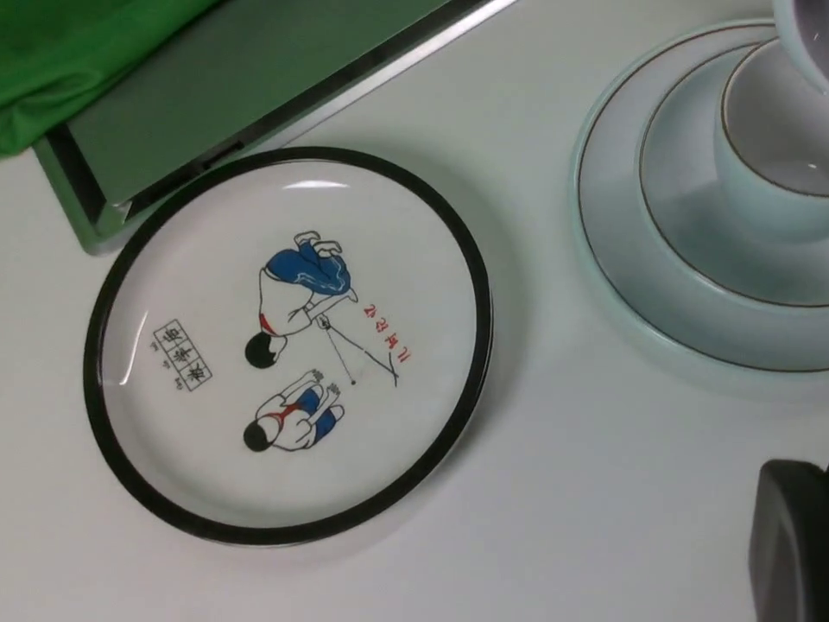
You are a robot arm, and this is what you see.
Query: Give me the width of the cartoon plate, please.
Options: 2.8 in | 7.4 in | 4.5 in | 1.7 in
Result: 7.4 in
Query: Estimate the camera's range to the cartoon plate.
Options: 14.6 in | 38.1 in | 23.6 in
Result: 14.6 in
